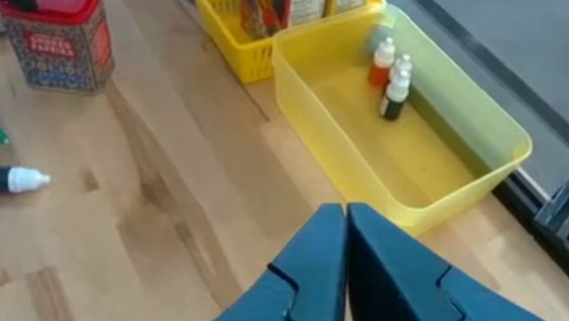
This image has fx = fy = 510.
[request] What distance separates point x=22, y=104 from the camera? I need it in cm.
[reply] Approx. 41.7 cm
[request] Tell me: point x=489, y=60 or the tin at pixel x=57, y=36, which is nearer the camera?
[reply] The tin at pixel x=57, y=36
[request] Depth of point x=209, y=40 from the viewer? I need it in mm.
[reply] Approx. 484 mm
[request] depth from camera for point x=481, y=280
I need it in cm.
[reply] Approx. 36.1 cm
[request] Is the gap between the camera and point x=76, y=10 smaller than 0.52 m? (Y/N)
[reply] Y
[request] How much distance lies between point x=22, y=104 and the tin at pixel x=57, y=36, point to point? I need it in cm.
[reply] Approx. 7.3 cm
